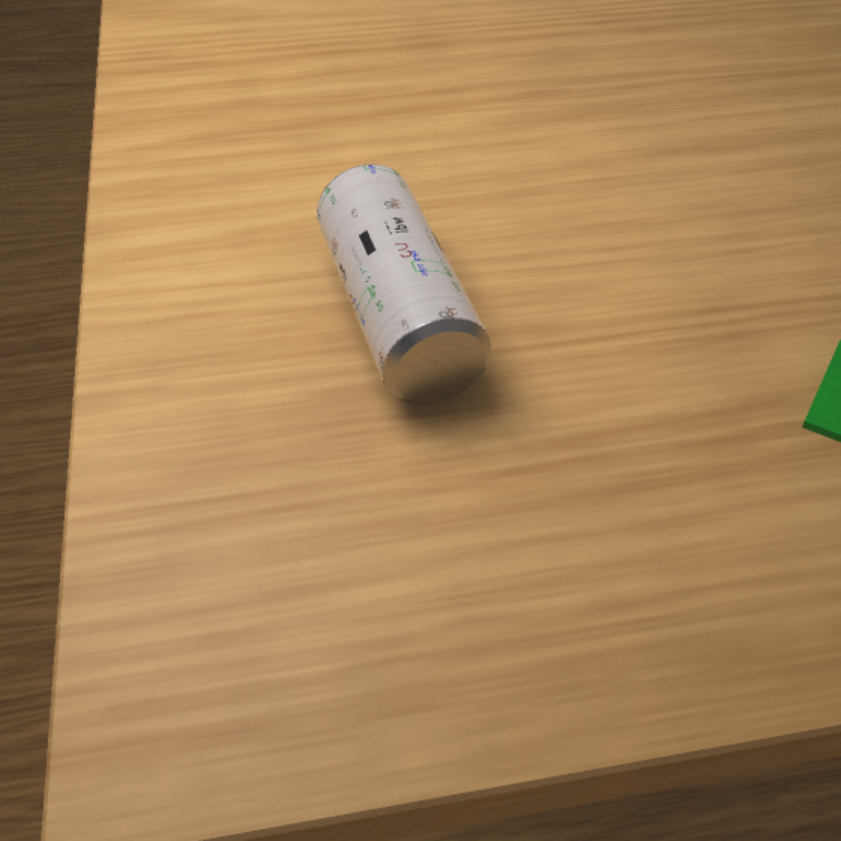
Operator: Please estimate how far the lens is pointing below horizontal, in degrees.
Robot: 48
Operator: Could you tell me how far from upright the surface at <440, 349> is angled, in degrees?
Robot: 0
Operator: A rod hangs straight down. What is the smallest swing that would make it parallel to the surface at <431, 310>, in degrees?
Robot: 88
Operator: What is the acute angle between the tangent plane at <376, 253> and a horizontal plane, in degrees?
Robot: 28
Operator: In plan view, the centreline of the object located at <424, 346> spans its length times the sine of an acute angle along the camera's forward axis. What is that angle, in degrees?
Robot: 72
